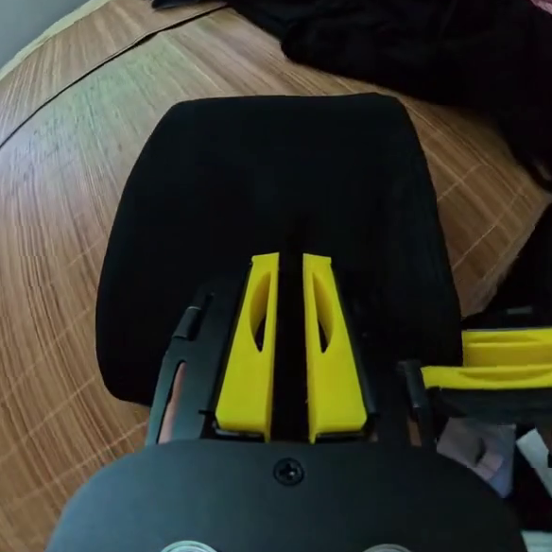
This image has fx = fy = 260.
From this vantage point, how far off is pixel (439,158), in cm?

29.3 centimeters.

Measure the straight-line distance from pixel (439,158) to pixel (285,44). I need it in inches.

12.7 inches.

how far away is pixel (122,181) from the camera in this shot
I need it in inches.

12.6 inches.

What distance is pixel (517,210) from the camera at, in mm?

264 millimeters.

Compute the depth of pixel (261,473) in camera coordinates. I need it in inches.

1.9 inches.

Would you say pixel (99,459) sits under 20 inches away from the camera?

Yes.

